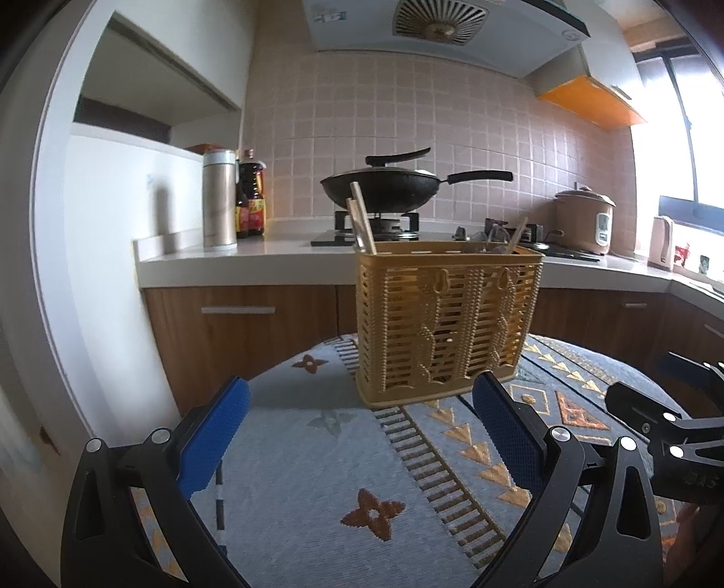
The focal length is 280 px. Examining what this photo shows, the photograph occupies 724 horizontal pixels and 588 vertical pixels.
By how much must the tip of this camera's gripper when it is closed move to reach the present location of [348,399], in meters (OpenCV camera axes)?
(-0.012, 0.062, 0.130)

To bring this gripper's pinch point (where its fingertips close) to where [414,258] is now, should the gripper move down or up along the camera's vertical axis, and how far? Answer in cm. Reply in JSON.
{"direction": "up", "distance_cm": 6.6}

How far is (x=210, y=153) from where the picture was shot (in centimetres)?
41.3

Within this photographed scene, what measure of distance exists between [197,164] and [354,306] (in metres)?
0.587

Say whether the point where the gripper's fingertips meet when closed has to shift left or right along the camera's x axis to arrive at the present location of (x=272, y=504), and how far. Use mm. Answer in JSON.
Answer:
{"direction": "left", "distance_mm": 61}

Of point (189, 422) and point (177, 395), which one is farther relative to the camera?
point (177, 395)

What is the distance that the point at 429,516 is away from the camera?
0.451ft

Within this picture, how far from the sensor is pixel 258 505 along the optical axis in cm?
14.2

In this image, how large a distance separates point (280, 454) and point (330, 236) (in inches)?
20.87

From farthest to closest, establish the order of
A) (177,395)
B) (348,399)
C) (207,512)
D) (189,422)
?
(177,395)
(348,399)
(207,512)
(189,422)

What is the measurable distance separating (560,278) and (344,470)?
501 mm

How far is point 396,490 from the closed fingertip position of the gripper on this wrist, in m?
0.105

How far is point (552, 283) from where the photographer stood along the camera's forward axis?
43.9 centimetres

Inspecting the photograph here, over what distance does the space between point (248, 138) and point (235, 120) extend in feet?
0.304

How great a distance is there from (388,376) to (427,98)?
3.369 feet

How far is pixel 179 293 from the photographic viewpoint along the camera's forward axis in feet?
1.395

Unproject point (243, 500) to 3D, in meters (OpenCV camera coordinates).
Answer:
(-0.082, 0.140, 0.144)

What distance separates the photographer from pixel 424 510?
0.467 ft

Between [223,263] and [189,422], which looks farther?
[223,263]

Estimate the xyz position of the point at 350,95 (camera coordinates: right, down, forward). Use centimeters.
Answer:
(-4.2, -74.1, 81.1)

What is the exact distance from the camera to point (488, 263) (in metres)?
0.217

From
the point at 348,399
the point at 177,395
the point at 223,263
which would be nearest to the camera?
the point at 348,399

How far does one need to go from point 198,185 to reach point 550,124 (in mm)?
1376

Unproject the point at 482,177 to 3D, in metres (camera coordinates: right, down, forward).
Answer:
(0.296, -0.298, 0.590)

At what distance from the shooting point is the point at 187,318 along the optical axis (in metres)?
0.443

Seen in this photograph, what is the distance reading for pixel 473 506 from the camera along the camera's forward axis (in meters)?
0.140

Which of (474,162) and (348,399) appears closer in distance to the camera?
(348,399)
